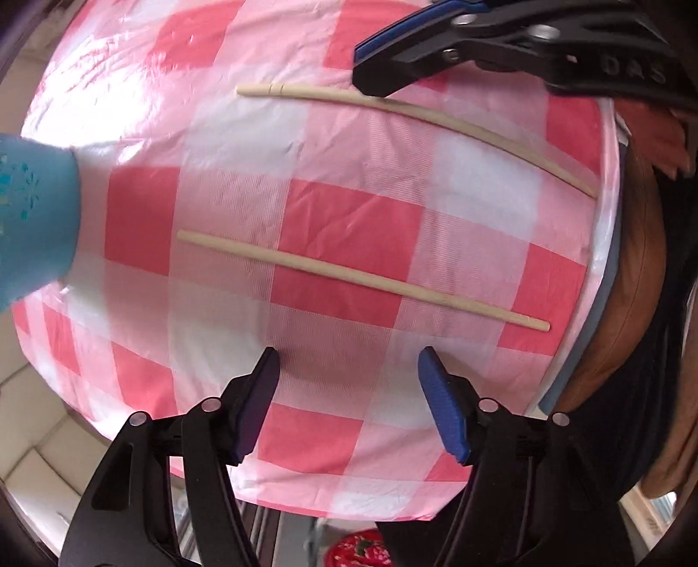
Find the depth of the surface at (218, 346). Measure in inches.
It's about 5.9 inches away.
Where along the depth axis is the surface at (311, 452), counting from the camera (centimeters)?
Maybe 17.2 centimeters.
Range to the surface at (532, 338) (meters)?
I'd estimate 0.146 meters.
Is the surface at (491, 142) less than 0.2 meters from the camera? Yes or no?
yes
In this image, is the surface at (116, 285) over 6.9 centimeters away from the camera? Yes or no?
yes
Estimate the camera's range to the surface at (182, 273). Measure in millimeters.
About 138 millimeters from the camera.
